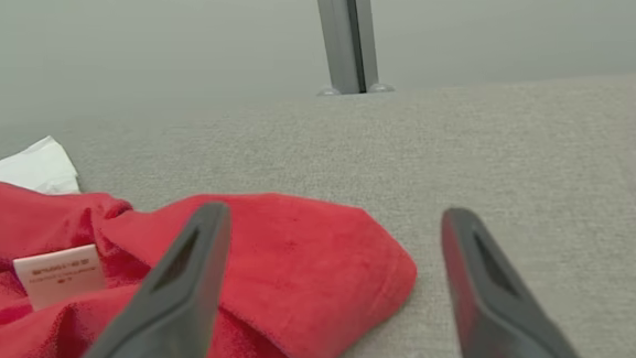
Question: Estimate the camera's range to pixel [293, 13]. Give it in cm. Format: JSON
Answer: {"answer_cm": 68.0}

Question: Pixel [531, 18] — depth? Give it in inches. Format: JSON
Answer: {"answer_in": 24.8}

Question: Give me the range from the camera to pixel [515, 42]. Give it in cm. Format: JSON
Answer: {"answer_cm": 64.9}

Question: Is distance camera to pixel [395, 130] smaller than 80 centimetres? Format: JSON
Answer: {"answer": true}

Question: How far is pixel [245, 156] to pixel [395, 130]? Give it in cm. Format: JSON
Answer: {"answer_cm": 9.7}

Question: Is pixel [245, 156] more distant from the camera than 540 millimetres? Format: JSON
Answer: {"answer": false}

